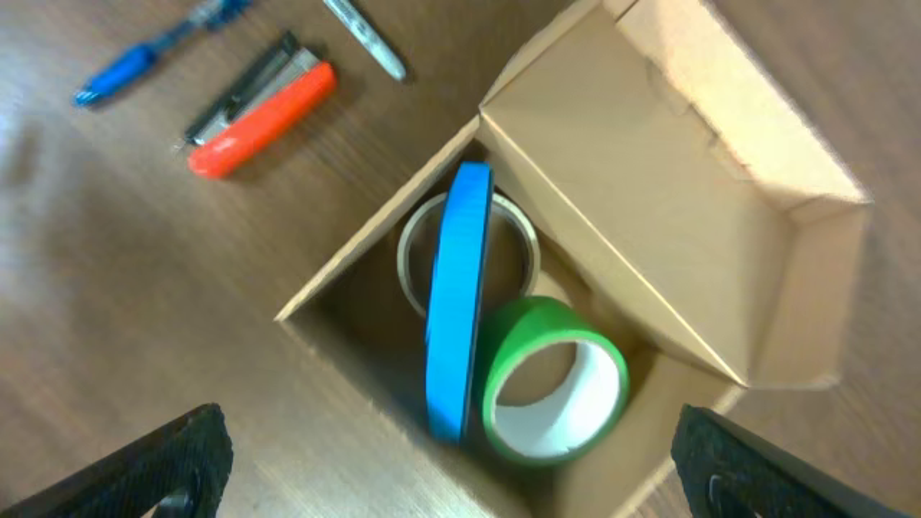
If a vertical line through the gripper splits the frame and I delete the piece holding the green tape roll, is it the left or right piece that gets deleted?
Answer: right
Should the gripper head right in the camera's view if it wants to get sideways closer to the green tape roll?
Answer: yes
